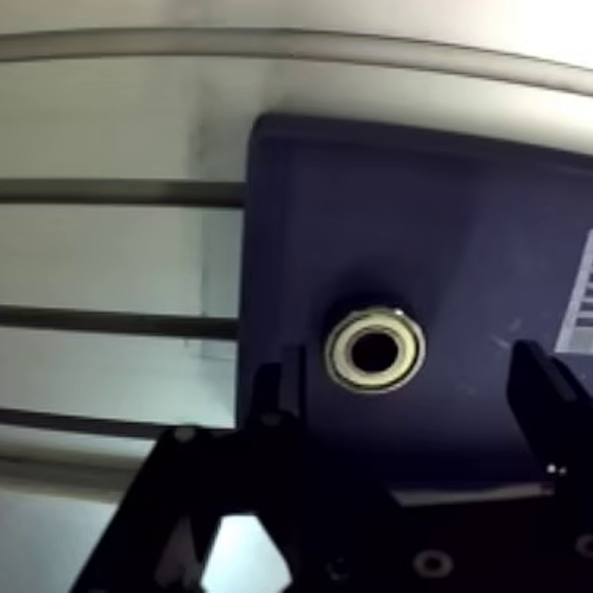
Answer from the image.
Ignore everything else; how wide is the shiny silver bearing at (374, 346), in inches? 1.3
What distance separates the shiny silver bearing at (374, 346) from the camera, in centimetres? 20.5
